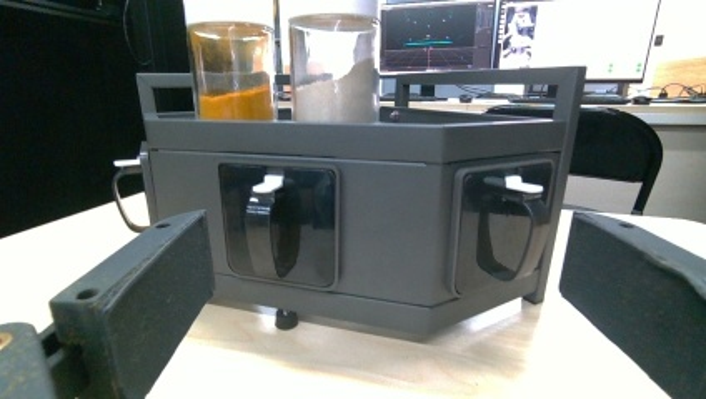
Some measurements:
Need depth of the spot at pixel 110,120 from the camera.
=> ~144.2 cm.
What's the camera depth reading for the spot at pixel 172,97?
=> ~141.8 cm.
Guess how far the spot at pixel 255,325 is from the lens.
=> ~20.7 cm.
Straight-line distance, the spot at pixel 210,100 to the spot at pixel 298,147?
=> ~6.8 cm.
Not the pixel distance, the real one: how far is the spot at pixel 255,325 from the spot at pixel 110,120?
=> ~158.5 cm.
